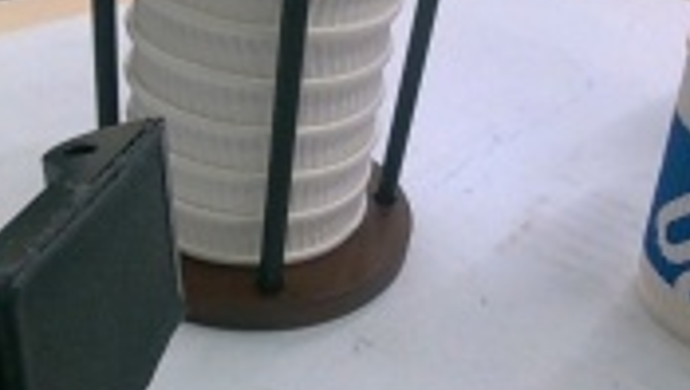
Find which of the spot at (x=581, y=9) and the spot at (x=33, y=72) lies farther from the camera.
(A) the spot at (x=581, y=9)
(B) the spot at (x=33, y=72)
A
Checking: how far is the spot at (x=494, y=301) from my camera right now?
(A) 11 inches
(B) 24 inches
A
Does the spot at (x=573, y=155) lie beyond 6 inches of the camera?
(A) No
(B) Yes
B
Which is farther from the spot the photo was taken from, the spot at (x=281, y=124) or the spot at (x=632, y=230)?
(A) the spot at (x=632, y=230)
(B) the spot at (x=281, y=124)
A
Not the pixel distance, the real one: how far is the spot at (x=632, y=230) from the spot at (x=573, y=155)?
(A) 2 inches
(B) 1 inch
A
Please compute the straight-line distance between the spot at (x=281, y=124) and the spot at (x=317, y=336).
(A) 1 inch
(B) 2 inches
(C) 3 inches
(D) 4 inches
C
